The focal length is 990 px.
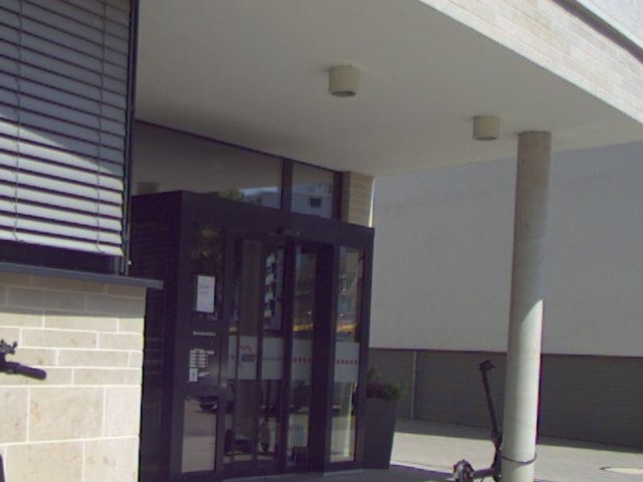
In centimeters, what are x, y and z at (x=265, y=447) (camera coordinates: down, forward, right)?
(233, 1149, -65)

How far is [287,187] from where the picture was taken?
11429mm

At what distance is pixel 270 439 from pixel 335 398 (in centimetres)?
111

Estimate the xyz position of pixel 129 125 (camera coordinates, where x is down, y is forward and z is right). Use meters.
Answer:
(-0.59, 5.32, -1.04)

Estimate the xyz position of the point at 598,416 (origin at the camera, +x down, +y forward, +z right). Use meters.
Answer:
(2.83, 17.19, 4.47)

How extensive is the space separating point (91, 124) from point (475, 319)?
14350 millimetres

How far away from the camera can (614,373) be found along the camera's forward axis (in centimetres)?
1635

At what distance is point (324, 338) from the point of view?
10.1 meters

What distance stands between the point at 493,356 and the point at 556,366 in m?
7.50

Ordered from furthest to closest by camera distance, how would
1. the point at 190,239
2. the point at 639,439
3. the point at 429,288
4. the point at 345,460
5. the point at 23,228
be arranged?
1. the point at 429,288
2. the point at 639,439
3. the point at 345,460
4. the point at 190,239
5. the point at 23,228

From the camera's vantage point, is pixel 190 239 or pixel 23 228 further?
pixel 190 239

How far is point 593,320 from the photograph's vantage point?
16.7 m

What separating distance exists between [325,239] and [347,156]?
5.79 feet

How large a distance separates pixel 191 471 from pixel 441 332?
1142cm

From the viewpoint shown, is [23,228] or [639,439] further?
[639,439]

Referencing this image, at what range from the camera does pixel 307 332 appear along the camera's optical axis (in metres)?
10.1

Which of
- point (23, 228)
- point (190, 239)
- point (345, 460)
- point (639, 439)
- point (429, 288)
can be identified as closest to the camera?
point (23, 228)

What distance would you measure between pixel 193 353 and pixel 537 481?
3.69 metres

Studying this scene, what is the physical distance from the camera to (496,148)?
11146mm

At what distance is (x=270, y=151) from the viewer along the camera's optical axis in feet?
37.7

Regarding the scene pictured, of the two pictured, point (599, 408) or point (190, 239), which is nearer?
point (190, 239)

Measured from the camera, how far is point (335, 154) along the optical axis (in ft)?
37.9

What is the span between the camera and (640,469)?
12089mm
